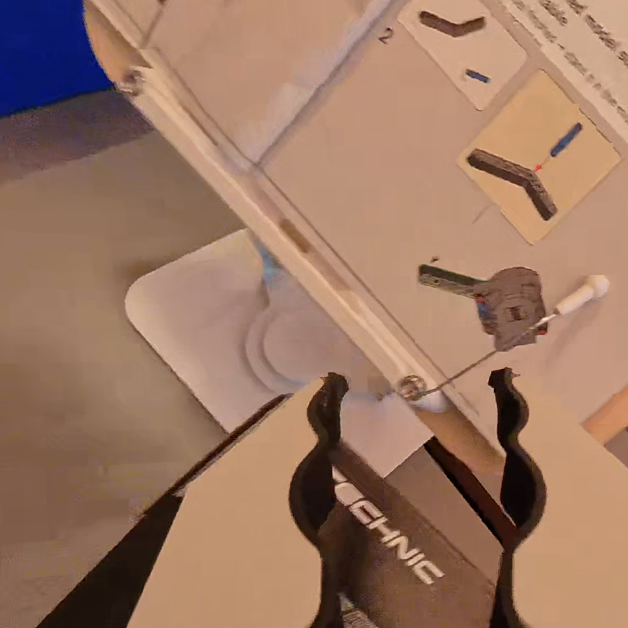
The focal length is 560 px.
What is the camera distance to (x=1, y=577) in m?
0.332

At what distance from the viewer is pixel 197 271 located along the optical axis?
1.520 feet

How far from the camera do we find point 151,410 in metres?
0.401

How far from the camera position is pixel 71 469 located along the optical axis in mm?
372

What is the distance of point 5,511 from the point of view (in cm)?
35.3

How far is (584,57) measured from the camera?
0.234 m

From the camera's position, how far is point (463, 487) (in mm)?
403

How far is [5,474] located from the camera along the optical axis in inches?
14.37
